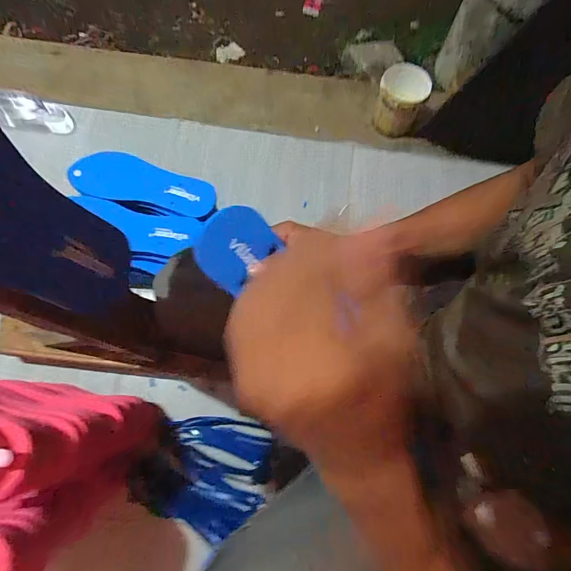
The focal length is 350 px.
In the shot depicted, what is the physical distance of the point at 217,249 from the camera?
1.063 feet

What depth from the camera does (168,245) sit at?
594 millimetres

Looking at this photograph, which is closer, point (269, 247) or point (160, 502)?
point (269, 247)

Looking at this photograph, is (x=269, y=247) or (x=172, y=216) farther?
(x=172, y=216)

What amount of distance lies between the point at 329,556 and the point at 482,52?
1.378 meters

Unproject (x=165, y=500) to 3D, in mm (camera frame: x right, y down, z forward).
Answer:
(-201, 360, 572)

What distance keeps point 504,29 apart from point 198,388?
1237 mm

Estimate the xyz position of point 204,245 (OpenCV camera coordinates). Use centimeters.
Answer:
(-7.3, -3.5, 32.0)

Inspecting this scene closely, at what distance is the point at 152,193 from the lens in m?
0.621

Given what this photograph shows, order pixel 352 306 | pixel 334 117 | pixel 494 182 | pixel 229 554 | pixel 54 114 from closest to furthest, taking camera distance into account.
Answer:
1. pixel 352 306
2. pixel 229 554
3. pixel 494 182
4. pixel 54 114
5. pixel 334 117

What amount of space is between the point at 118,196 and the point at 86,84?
587 millimetres

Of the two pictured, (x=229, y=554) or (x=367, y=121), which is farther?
(x=367, y=121)

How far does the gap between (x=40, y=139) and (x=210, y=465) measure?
2.332ft

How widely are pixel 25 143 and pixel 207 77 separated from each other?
48.0 centimetres

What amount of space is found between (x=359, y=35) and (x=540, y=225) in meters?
1.375

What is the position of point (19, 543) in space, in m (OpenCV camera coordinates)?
(-0.264, 0.257, 0.343)

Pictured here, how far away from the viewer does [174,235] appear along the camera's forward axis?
594 mm

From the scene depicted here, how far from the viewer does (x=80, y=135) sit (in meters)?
0.743

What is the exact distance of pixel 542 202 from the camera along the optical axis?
256 mm

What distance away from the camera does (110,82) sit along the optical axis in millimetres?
1002

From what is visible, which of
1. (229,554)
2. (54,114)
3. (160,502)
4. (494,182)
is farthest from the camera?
(54,114)

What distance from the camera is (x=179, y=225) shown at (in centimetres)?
60.0

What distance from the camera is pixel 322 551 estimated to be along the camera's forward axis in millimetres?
306
